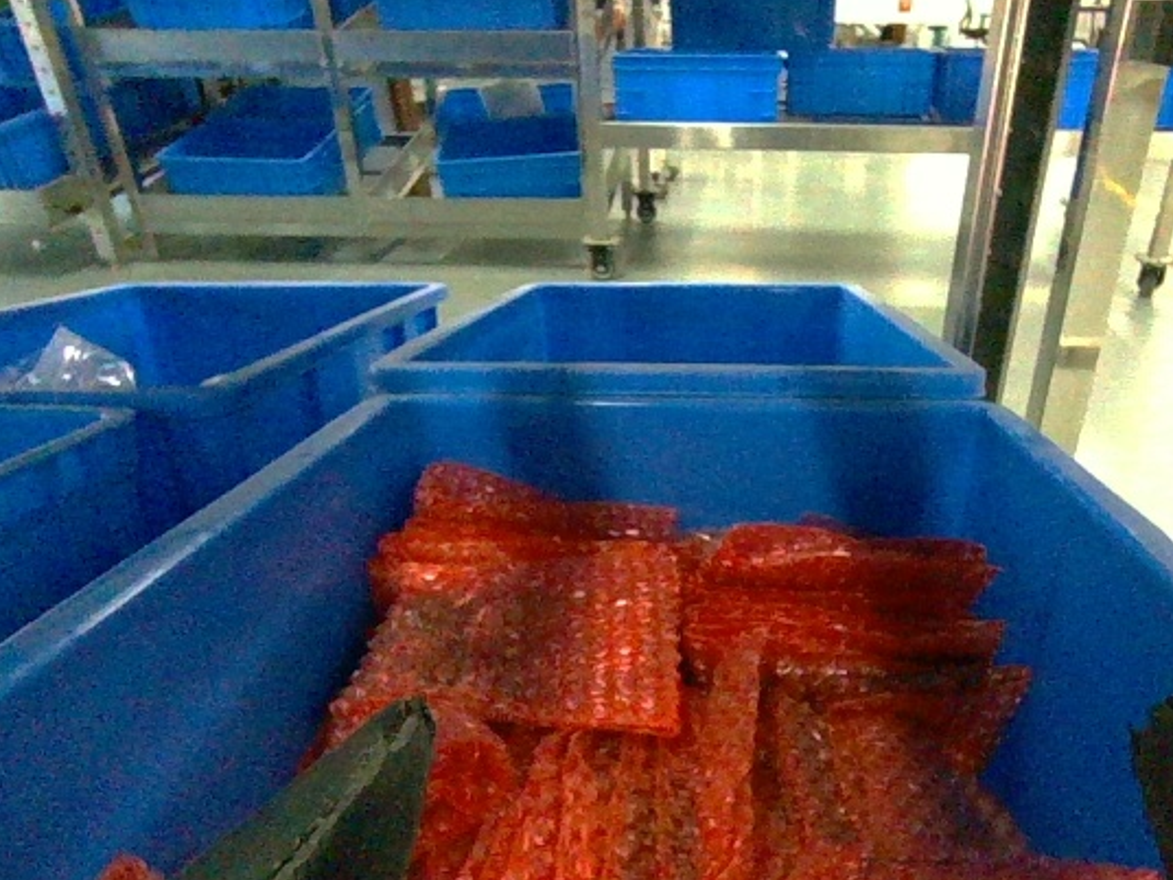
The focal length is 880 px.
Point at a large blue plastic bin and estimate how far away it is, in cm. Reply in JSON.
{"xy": [797, 342], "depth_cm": 92.9}
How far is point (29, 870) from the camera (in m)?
0.224
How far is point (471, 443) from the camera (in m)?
0.495
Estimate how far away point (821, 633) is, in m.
0.398
